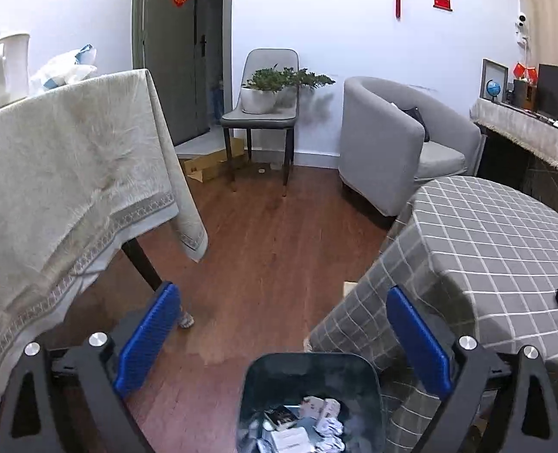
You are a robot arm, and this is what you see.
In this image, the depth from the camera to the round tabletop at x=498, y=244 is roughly 28.4 centimetres.
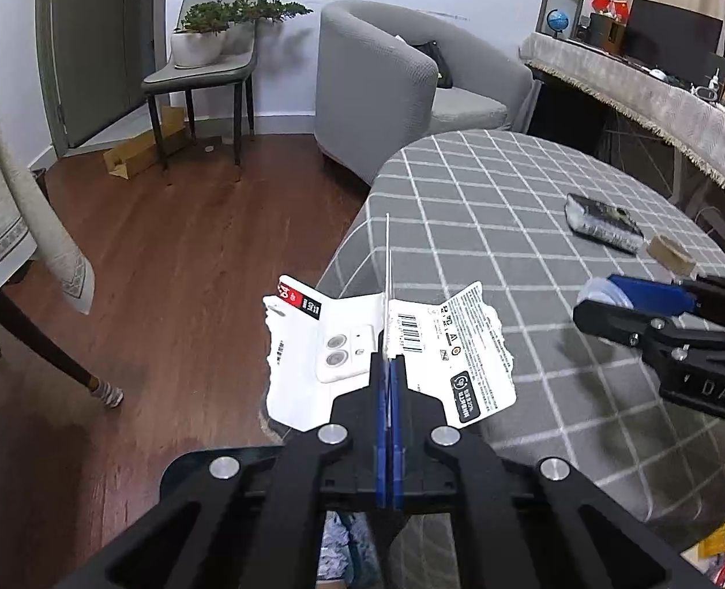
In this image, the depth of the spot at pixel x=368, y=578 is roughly 42.7 centimetres.
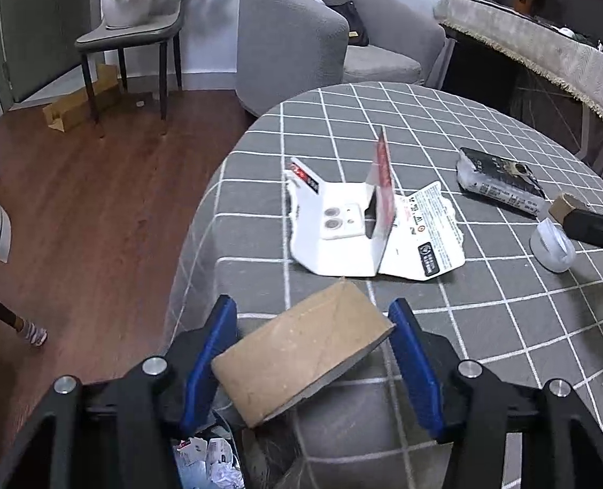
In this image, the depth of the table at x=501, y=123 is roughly 35.5 centimetres.
